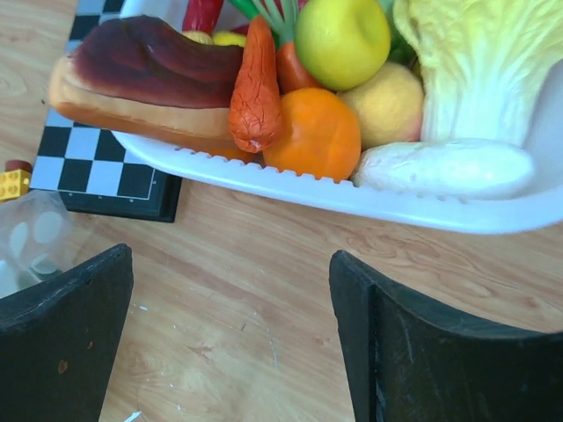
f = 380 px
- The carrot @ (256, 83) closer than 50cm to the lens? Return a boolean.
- True
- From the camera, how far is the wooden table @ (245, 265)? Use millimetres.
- Approximately 372mm
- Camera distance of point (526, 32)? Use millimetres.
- Approximately 246mm
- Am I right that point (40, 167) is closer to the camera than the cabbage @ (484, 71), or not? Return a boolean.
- False
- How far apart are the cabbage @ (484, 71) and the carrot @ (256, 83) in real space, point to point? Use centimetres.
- Approximately 15.2cm
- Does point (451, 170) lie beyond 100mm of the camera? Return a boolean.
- True
